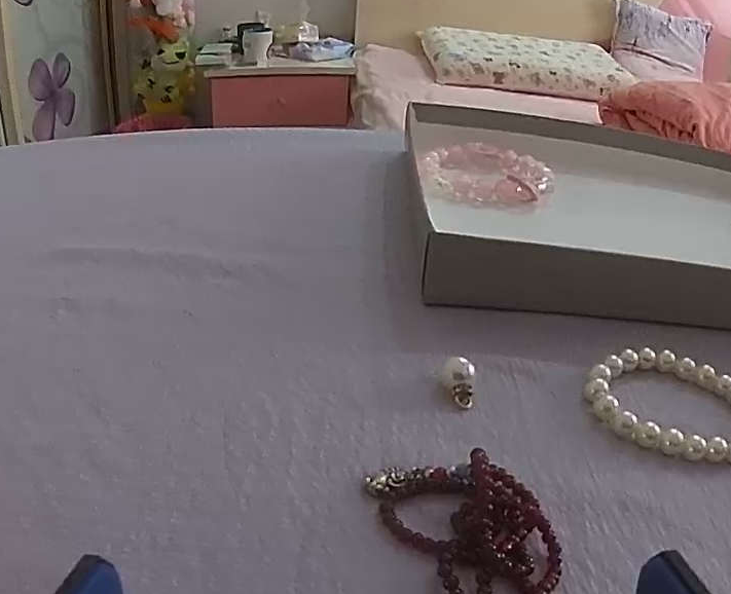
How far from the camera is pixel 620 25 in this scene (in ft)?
6.671

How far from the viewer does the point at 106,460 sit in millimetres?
188

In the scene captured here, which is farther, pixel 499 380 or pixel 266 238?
pixel 266 238

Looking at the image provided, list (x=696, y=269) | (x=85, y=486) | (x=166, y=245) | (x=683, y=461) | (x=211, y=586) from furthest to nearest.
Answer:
(x=166, y=245)
(x=696, y=269)
(x=683, y=461)
(x=85, y=486)
(x=211, y=586)

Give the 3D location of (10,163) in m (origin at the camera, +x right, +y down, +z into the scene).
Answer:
(-0.265, -0.109, 0.417)

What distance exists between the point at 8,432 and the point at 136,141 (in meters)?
0.299

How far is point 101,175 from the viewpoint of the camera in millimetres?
387

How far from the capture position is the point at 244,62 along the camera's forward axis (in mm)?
1905

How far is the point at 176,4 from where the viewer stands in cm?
187.2

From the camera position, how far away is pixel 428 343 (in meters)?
0.249

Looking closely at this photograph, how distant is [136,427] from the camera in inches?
7.95

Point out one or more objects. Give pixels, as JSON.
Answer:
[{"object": "dark red bead string", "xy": [482, 544]}]

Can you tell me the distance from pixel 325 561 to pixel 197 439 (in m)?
0.063

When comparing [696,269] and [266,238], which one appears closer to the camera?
[696,269]

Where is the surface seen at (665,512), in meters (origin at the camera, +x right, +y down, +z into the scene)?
(0.098, 0.068, 0.181)

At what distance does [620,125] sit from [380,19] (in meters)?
0.963

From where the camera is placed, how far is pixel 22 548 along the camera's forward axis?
6.16 inches

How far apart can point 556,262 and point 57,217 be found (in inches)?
10.77
